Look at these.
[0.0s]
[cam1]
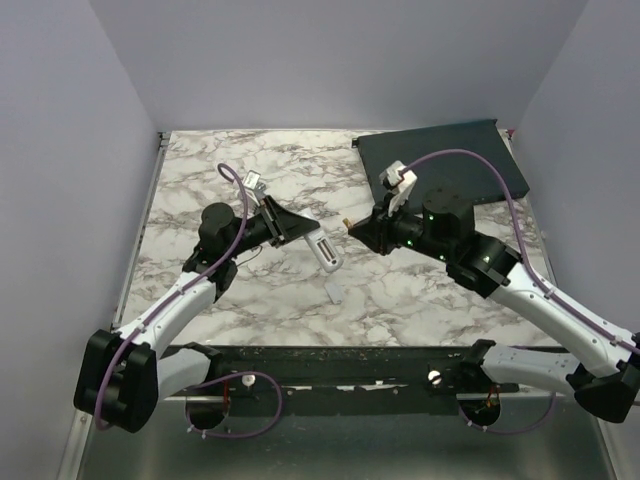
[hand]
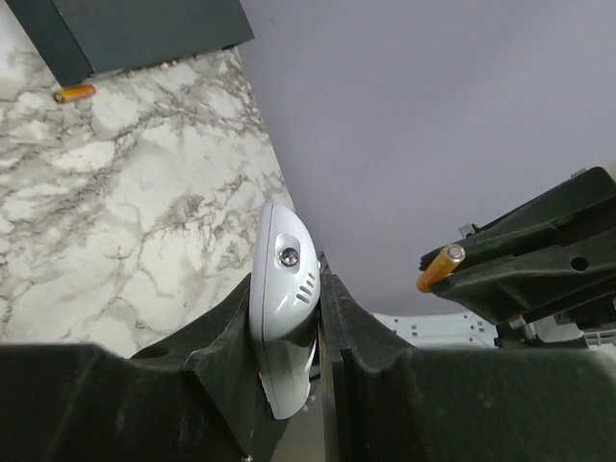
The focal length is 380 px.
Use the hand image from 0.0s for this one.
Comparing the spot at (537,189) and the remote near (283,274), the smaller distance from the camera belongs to the remote near (283,274).
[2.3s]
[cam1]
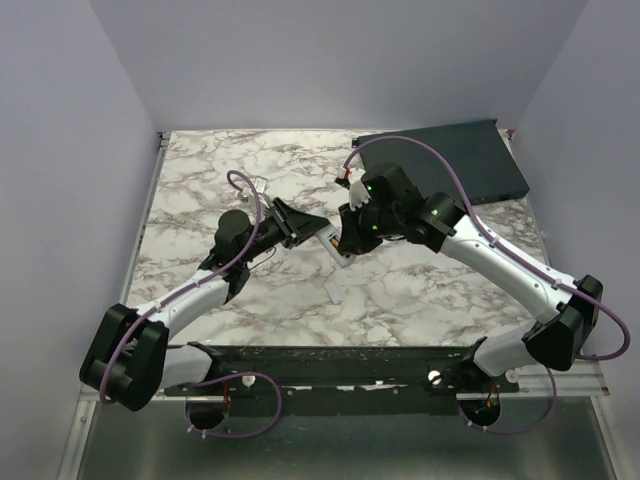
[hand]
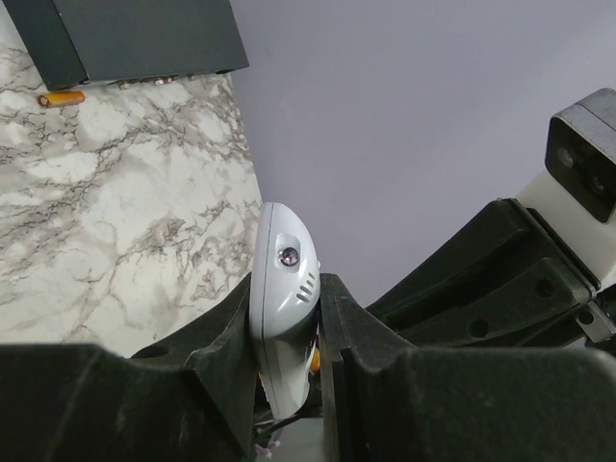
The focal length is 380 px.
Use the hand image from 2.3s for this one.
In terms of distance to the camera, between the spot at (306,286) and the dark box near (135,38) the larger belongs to the dark box near (135,38).
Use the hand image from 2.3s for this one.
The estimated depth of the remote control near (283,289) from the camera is 0.108 meters.
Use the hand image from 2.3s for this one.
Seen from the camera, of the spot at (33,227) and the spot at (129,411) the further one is the spot at (33,227).
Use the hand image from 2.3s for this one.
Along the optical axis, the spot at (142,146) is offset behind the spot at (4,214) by 0.164 meters.
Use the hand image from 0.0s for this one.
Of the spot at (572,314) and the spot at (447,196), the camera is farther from the spot at (447,196).
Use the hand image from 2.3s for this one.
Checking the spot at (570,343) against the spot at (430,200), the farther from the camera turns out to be the spot at (430,200).
